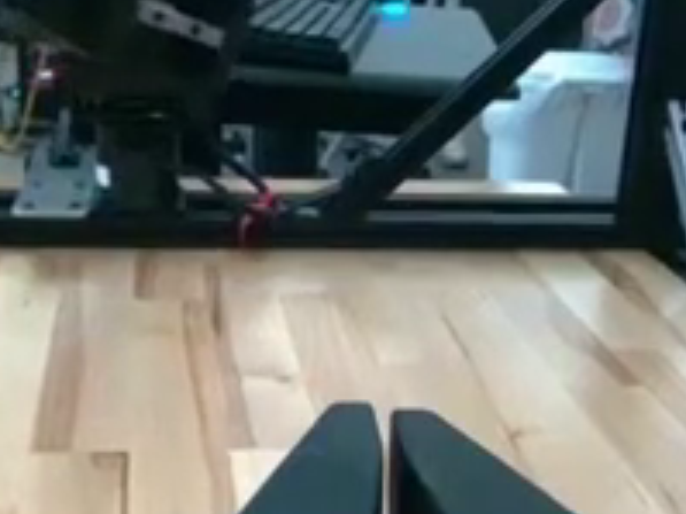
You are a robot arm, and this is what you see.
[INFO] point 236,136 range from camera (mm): 1081
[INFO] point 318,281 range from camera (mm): 709
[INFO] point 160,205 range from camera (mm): 760
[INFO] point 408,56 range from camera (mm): 1169
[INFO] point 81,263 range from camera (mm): 707
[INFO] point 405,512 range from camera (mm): 92
